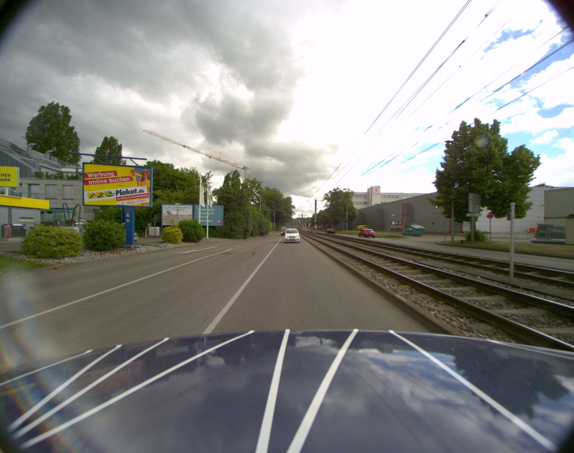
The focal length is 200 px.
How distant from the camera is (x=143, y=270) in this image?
8278mm

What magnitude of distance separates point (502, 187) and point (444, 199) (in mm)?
4195

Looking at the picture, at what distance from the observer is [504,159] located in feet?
55.6

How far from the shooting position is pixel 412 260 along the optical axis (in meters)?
9.40

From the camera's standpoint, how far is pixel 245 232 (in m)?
28.2

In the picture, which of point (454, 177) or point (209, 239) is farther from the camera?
point (209, 239)

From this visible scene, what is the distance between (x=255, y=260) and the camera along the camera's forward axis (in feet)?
35.3

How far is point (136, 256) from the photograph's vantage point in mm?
11259

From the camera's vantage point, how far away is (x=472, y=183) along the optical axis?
59.1ft

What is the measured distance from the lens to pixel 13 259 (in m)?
7.87

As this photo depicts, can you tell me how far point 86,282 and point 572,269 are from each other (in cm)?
1860

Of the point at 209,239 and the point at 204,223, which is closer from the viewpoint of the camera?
the point at 209,239

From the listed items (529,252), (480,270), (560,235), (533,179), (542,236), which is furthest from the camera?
(542,236)

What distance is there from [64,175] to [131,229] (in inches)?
1006

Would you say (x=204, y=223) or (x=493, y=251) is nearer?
(x=493, y=251)

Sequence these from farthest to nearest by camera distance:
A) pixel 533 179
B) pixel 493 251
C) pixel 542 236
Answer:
pixel 542 236 > pixel 533 179 > pixel 493 251

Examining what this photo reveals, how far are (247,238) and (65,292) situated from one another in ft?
77.6

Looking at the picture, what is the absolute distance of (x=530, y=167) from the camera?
654 inches

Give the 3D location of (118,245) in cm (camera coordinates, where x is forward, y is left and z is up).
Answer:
(1075, 902, -90)

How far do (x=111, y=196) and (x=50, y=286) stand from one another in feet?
28.5

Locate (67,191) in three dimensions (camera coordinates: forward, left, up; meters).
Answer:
(26.80, 29.32, 4.90)

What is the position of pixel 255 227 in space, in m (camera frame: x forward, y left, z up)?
(34.03, 5.48, 0.13)

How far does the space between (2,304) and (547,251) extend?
25159 mm
